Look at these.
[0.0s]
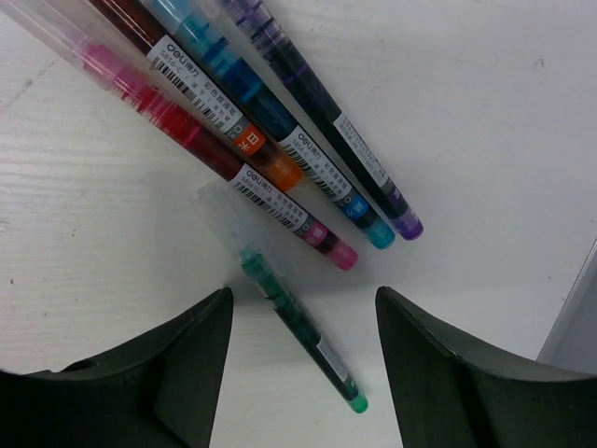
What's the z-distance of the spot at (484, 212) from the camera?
I'd say 15.5 cm.
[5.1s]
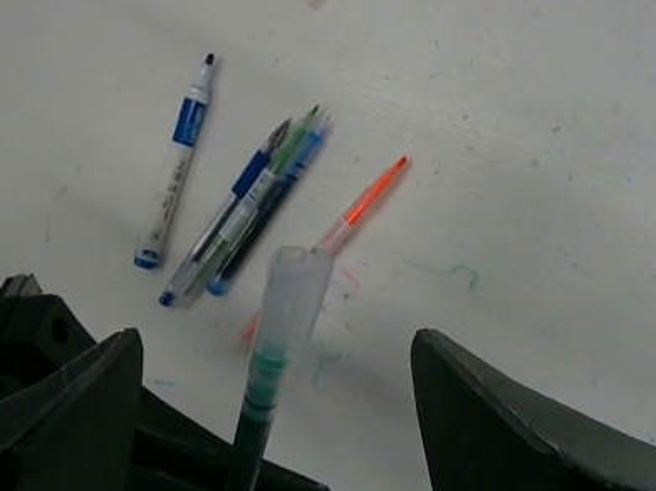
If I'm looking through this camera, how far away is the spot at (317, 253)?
The depth is 36.2 cm.
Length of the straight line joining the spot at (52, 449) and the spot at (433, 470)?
Straight line: 7.5 cm.
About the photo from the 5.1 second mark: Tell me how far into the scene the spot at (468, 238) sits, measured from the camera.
Around 33.3 cm.
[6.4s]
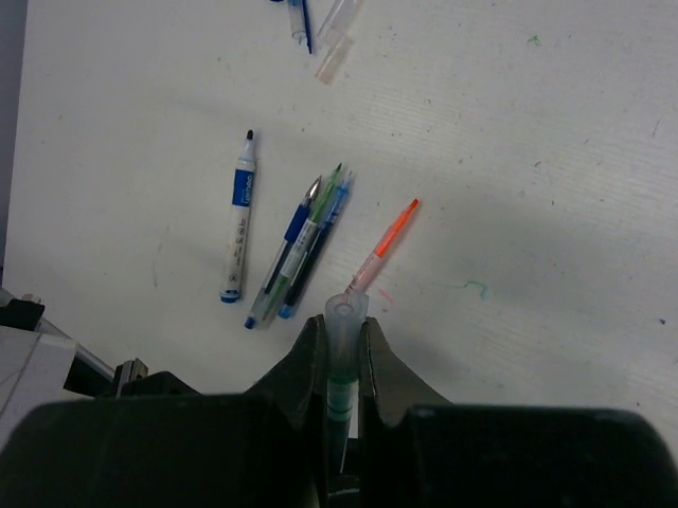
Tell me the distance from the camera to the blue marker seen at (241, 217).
The camera is 32.7 cm from the blue marker seen at (241, 217).
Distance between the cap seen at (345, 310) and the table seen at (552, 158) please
Straight line: 16.9 cm.
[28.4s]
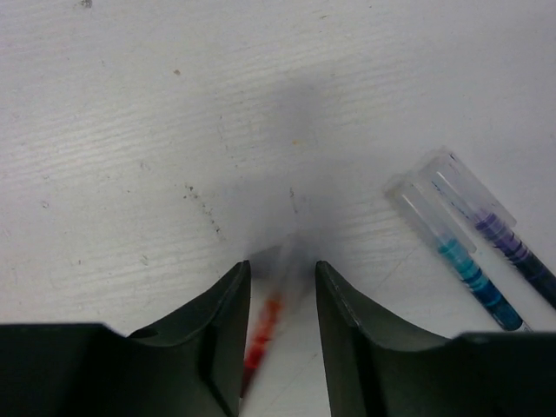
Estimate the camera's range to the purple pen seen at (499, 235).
14.4 cm.
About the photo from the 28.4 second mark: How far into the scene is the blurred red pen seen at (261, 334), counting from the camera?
It's 16.1 cm away.
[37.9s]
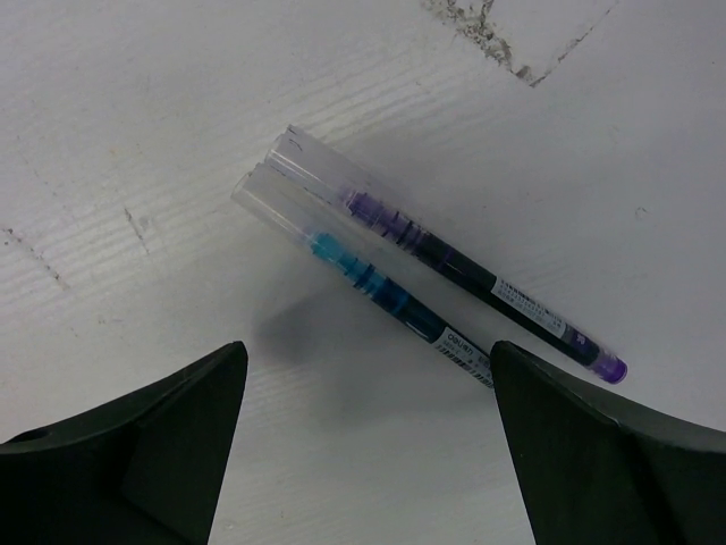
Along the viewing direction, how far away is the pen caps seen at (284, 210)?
About 14.7 cm from the camera.
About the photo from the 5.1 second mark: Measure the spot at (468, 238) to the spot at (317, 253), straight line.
They're about 8.1 cm apart.
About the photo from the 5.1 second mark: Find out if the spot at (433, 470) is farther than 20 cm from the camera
no
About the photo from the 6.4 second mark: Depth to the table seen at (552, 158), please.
23.7 cm or so.
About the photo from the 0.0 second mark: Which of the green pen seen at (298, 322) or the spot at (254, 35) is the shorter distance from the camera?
The spot at (254, 35) is nearer.
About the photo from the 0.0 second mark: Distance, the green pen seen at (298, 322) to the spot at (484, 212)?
That's roughly 9.2 cm.
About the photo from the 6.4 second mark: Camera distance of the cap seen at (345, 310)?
14.2 cm from the camera.
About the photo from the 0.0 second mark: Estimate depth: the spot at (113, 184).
Close to 12.3 cm.
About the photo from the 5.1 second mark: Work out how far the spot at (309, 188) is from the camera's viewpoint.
Around 37.2 cm.
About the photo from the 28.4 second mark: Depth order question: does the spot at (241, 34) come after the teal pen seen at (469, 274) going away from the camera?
no
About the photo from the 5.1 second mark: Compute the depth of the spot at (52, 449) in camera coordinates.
Maybe 9.0 cm.
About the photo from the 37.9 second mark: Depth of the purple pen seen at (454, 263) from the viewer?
The depth is 14.7 cm.
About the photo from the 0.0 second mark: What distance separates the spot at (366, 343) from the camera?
Depth: 18.0 cm.
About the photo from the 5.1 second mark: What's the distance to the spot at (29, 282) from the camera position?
The spot at (29, 282) sits about 21.0 cm away.
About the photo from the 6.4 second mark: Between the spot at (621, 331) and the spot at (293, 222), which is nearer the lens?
The closer one is the spot at (621, 331).
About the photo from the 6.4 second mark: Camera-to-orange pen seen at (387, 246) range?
The camera is 28.1 cm from the orange pen seen at (387, 246).
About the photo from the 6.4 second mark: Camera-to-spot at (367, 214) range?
29.1 cm, roughly.
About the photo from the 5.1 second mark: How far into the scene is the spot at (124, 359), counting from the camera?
Maybe 13.1 cm.
